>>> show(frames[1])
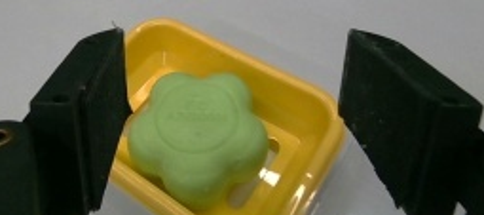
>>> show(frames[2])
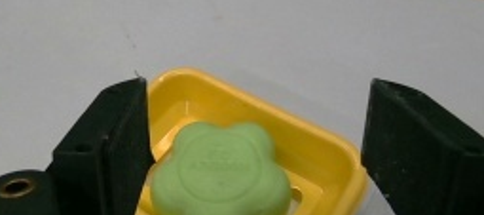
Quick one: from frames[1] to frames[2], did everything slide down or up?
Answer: Down
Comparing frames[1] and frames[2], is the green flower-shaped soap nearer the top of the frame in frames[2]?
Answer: No
